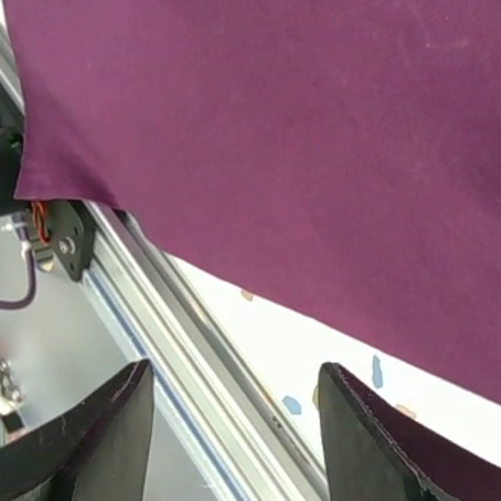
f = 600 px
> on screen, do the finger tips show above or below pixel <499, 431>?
In the image, the finger tips are above pixel <499, 431>.
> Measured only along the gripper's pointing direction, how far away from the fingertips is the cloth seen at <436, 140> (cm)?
Depth-wise, along the approach, the cloth seen at <436, 140> lies in front of the fingers by 7.8 cm.
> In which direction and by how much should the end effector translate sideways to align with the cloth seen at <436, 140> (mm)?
Measured sideways from the fingers, the position of the cloth seen at <436, 140> is 63 mm to the right.
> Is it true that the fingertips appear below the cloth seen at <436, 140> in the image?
Yes.
